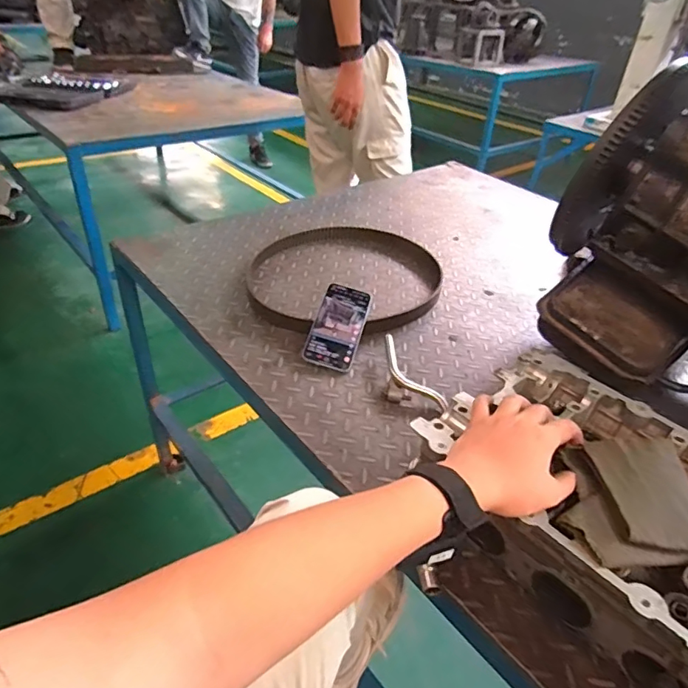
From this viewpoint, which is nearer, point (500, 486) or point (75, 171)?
point (500, 486)

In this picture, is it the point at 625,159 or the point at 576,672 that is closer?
the point at 576,672

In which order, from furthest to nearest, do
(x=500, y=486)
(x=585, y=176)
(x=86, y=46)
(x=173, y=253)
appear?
(x=86, y=46) > (x=173, y=253) > (x=585, y=176) > (x=500, y=486)

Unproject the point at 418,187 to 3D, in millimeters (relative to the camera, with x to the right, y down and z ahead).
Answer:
(192, -407, 1319)

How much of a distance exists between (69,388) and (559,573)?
1.549 m

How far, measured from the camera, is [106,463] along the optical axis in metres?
1.371

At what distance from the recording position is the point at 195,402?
1.491 metres

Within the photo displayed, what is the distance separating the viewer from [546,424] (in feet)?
1.530

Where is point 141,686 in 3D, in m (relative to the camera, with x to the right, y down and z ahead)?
(-0.095, 0.160, 0.237)

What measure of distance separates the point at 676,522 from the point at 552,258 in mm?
742

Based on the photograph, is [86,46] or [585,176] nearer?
[585,176]

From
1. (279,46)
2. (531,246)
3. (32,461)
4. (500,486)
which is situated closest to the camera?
(500,486)

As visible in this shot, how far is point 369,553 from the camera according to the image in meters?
0.337

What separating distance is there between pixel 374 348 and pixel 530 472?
0.410 meters

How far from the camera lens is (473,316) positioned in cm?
90.7

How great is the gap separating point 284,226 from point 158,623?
3.026 ft

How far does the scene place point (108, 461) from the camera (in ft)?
4.557

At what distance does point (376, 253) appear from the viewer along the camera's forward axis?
3.442ft

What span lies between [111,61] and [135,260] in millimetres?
1776

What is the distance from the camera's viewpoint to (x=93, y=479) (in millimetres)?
1331

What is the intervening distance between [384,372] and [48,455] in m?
1.082

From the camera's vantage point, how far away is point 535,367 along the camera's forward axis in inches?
24.04

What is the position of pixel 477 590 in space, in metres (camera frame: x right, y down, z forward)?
(0.137, 0.253, 0.521)
